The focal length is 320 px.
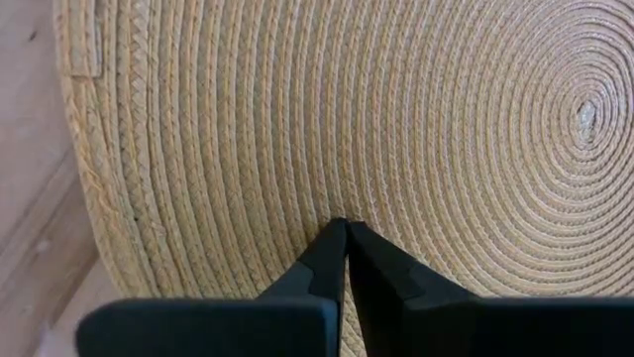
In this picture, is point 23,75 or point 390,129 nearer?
point 23,75

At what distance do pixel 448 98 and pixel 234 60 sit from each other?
73 millimetres

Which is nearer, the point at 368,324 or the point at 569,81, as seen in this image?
the point at 368,324

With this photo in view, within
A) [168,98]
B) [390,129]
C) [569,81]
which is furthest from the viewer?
[569,81]

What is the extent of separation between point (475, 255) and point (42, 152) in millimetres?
135

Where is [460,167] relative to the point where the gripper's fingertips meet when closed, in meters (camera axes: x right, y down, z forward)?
(0.041, -0.024, 0.007)

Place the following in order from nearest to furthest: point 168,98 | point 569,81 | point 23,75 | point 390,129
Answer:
point 23,75, point 168,98, point 390,129, point 569,81

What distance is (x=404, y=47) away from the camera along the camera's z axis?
0.106 m

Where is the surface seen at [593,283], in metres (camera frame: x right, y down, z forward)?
(0.122, 0.045, 0.141)

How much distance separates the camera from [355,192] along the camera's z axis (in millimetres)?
106

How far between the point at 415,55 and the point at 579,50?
0.074 metres

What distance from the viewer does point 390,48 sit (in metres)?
0.104

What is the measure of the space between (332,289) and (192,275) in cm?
4.9

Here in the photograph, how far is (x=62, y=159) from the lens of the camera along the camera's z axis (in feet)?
0.220

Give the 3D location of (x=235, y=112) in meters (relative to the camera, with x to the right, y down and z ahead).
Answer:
(-0.024, -0.020, 0.091)

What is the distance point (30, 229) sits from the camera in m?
0.065

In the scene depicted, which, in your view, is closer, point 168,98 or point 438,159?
point 168,98

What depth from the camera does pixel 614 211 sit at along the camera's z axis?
139 mm

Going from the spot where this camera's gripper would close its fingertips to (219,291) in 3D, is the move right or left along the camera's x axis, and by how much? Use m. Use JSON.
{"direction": "left", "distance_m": 0.040}

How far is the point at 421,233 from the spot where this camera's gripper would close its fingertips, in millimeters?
27

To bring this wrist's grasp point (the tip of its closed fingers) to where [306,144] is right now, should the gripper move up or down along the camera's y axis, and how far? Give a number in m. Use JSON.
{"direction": "up", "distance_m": 0.031}

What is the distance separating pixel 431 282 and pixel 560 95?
111mm

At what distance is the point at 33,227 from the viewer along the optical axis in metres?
0.065

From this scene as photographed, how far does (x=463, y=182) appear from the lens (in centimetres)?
11.8

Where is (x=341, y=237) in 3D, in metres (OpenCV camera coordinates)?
(0.006, 0.015, 0.089)

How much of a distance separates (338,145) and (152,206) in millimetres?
56

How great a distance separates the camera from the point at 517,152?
0.125 meters
